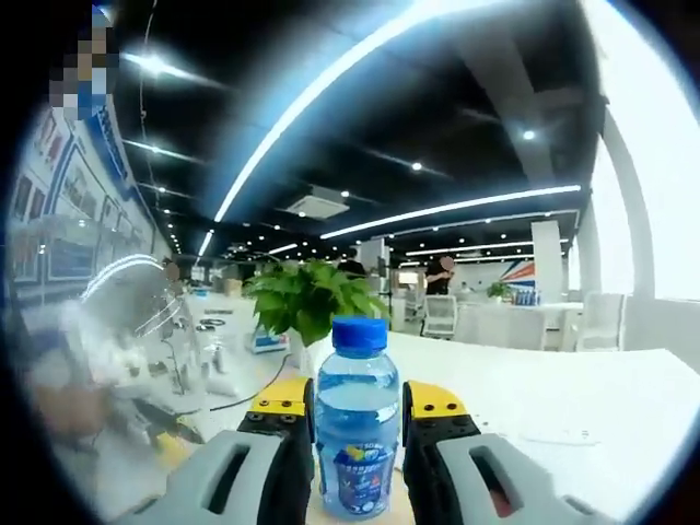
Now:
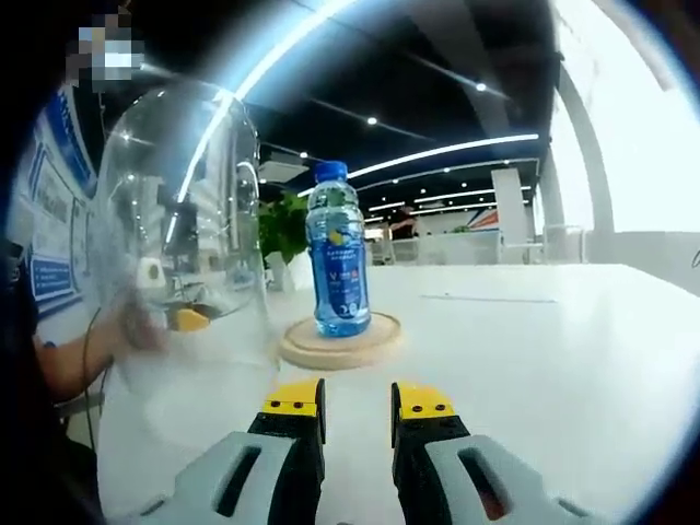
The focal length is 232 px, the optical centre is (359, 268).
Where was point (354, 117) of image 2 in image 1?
[398, 162]
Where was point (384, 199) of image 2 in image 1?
[422, 245]
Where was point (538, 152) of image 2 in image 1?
[579, 204]
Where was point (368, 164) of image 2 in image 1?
[409, 210]
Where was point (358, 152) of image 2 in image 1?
[400, 196]
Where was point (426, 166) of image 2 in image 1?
[466, 215]
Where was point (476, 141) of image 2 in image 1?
[517, 192]
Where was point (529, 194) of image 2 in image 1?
[567, 246]
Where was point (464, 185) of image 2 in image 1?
[503, 236]
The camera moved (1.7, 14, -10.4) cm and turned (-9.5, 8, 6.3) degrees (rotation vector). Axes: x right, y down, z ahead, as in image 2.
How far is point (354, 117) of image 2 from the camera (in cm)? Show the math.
Same point in image 1: (398, 162)
Lens distortion: too large to triangulate
Depth by eye ≈ 278.6 cm
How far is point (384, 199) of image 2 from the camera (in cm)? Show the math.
Same point in image 1: (422, 245)
Lens distortion: small
Corrected for the turn = (422, 245) rotated by (9.5, -8, -6.3) degrees = (385, 201)
Shift in y = 201 - 199 = 2 px, too small to triangulate
Depth by eye ≈ 518.5 cm
